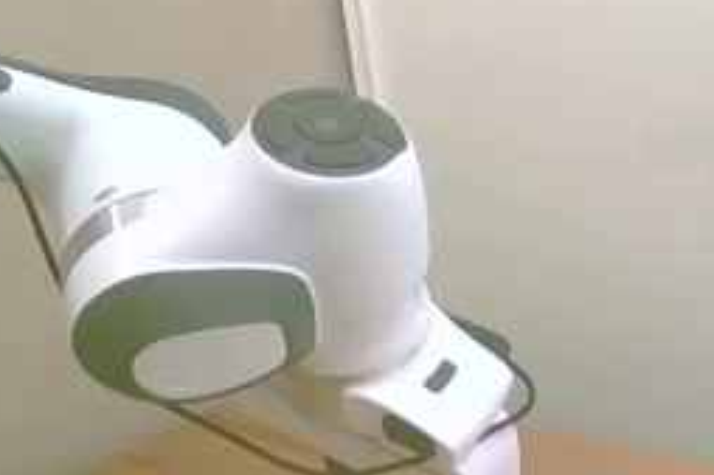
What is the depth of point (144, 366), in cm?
49.9
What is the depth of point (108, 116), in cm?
55.6
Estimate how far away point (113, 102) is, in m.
0.564
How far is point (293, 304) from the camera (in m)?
0.504
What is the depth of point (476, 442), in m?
0.581
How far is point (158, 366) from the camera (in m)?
0.501
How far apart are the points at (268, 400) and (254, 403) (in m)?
0.017
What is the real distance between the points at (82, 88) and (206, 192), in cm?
11.6
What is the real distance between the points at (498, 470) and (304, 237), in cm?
18.8
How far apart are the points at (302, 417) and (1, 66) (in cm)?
26.5
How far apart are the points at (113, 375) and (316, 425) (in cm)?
18.2
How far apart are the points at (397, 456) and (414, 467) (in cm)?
1.2
